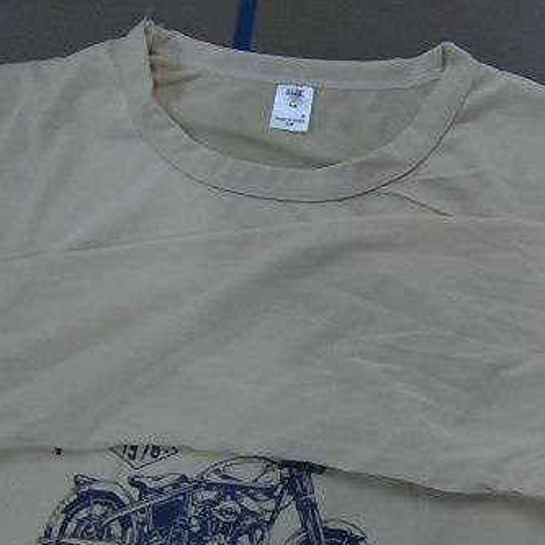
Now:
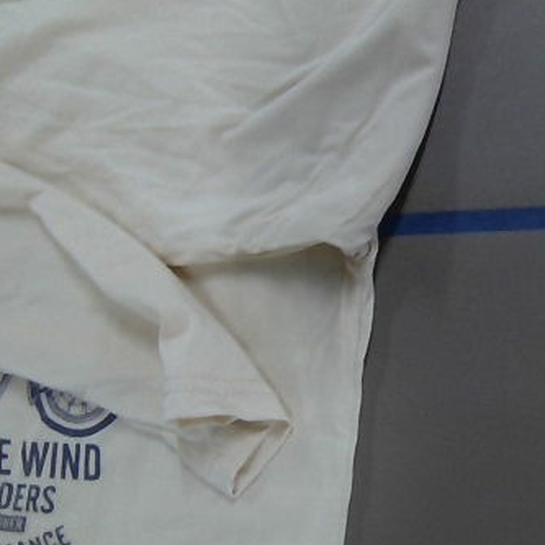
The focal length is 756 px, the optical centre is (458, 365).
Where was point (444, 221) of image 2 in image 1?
out of view
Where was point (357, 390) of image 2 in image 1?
out of view
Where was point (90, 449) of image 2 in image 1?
out of view
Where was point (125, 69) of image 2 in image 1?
[410, 293]
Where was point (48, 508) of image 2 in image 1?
out of view
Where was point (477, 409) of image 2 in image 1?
out of view
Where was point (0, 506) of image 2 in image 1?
out of view
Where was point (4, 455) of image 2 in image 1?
out of view
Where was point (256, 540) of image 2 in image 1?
out of view
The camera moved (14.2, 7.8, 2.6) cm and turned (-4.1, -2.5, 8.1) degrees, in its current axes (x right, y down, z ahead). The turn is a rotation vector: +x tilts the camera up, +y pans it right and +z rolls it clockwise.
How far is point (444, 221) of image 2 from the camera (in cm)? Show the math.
Same point in image 1: out of view, so can't triangulate
Depth ~ 33.0 cm
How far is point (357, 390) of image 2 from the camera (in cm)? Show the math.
Same point in image 1: out of view, so can't triangulate
Depth ~ 32.8 cm
